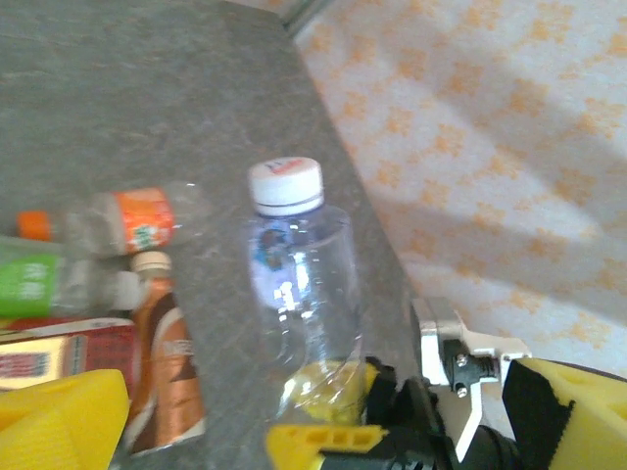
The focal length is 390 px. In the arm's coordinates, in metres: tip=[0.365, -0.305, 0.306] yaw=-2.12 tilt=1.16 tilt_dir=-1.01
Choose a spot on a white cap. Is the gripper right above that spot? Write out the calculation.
White cap: at (284, 185)
Where the gripper would land: (35, 427)
Gap right in the picture ≈ 0.016 m
Gap up in the picture ≈ 0.085 m
Picture right, in the arm's axes = (cos(yaw), sin(yaw)) = (cos(-2.12), sin(-2.12)) = (-0.522, -0.853)
Picture up, in the arm's axes = (-sin(yaw), cos(yaw)) = (0.853, -0.522)
Move = gap right × picture right + gap up × picture up = 0.016 × (-0.522, -0.853) + 0.085 × (0.853, -0.522) = (0.064, -0.058) m
Goal = tip + move = (0.365, -0.305) + (0.064, -0.058) = (0.429, -0.363) m
Distance to move = √(0.064² + (-0.058)²) = 0.086 m
Lined up (within 0.02 m)? 0.086 ≥ 0.02, so no
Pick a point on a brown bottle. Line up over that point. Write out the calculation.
Brown bottle: at (167, 415)
Where the gripper would land: (35, 427)
Gap right in the picture ≈ 0.069 m
Gap up in the picture ≈ 0.008 m
Picture right, in the arm's axes = (cos(yaw), sin(yaw)) = (cos(-2.12), sin(-2.12)) = (-0.522, -0.853)
Picture up, in the arm's axes = (-sin(yaw), cos(yaw)) = (0.853, -0.522)
Move = gap right × picture right + gap up × picture up = 0.069 × (-0.522, -0.853) + 0.008 × (0.853, -0.522) = (-0.029, -0.063) m
Goal = tip + move = (0.365, -0.305) + (-0.029, -0.063) = (0.336, -0.368) m
Distance to move = √((-0.029)² + (-0.063)²) = 0.069 m
Lined up already (within 0.02 m)? 0.069 ≥ 0.02, so no
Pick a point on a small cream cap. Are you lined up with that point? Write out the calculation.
Small cream cap: at (149, 259)
Where the gripper would land: (35, 427)
Gap right in the picture ≈ 0.042 m
Gap up in the picture ≈ 0.136 m
Picture right, in the arm's axes = (cos(yaw), sin(yaw)) = (cos(-2.12), sin(-2.12)) = (-0.522, -0.853)
Picture up, in the arm's axes = (-sin(yaw), cos(yaw)) = (0.853, -0.522)
Move = gap right × picture right + gap up × picture up = 0.042 × (-0.522, -0.853) + 0.136 × (0.853, -0.522) = (0.094, -0.107) m
Goal = tip + move = (0.365, -0.305) + (0.094, -0.107) = (0.459, -0.412) m
Distance to move = √(0.094² + (-0.107)²) = 0.142 m
Lined up (within 0.02 m)? 0.142 ≥ 0.02, so no
